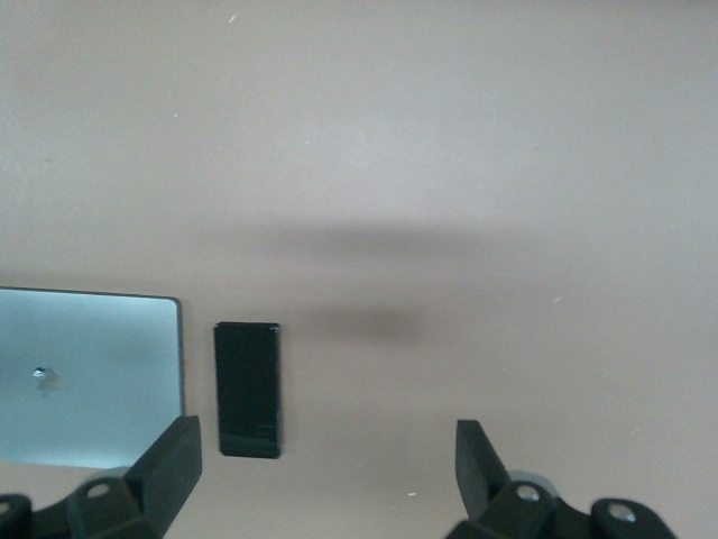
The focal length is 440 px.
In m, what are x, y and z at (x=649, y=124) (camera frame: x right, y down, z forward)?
(0.283, -0.145, 0.423)

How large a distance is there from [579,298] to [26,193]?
607 millimetres

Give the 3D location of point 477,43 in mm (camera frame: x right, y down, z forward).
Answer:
(112, -222, 419)

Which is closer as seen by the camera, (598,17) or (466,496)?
(466,496)

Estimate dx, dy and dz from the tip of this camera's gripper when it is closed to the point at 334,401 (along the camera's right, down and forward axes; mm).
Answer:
(-20, 87, 327)

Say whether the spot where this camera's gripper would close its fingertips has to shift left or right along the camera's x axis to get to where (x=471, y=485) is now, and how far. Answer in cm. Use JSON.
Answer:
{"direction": "right", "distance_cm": 4.3}

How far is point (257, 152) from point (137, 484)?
15.10 inches

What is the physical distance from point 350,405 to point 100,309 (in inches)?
11.75

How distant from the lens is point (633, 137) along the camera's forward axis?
1.398 ft

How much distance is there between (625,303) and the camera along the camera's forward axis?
1.491 ft

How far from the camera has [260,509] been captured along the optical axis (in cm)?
51.9

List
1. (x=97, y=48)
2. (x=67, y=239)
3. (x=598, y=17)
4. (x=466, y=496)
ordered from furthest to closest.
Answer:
(x=67, y=239) > (x=97, y=48) > (x=598, y=17) > (x=466, y=496)

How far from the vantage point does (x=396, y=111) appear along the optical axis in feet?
1.42

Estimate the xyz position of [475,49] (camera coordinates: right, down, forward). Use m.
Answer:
(0.110, -0.216, 0.420)

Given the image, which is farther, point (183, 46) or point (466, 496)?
point (183, 46)

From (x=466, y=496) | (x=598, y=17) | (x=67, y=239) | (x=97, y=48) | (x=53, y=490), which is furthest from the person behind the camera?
(x=53, y=490)

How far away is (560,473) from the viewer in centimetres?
48.9

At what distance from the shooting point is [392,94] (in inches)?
16.99

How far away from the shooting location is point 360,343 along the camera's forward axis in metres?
0.48

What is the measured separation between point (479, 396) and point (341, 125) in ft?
1.07

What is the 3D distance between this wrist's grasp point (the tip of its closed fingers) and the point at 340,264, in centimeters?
30.7

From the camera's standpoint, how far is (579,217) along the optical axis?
0.44 metres

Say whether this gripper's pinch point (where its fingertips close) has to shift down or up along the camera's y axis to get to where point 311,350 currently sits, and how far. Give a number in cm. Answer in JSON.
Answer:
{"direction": "down", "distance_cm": 2.9}

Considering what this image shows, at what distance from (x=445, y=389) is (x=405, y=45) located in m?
0.36

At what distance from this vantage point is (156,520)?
11.7 centimetres

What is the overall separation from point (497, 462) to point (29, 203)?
54.8 cm
